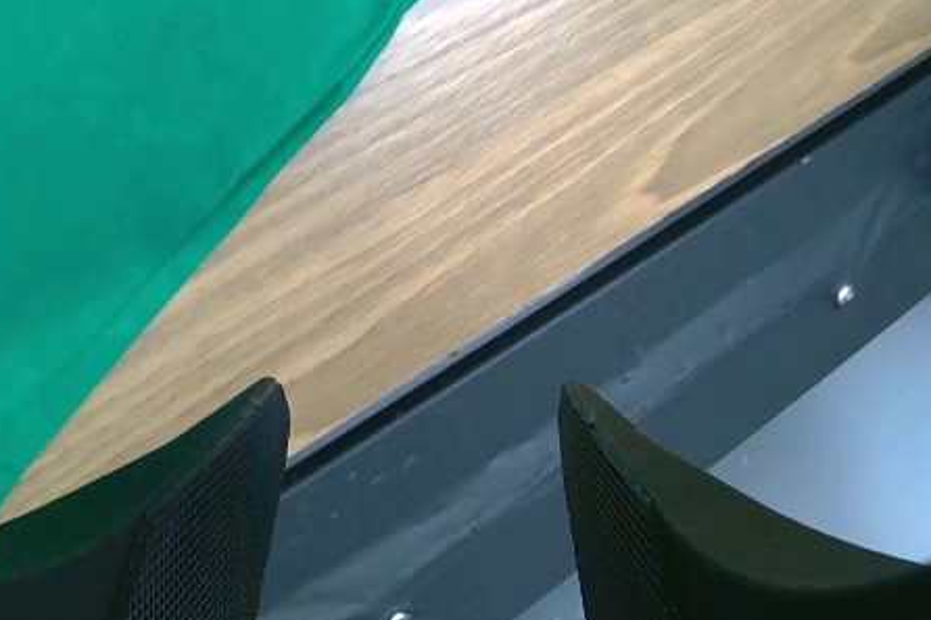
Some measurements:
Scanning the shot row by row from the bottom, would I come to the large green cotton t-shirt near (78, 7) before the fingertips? No
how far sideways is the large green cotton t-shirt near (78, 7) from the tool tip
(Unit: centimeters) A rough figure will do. Left by 7 cm
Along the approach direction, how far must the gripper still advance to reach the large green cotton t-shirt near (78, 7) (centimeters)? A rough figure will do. 8 cm
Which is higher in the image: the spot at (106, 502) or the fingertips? The fingertips
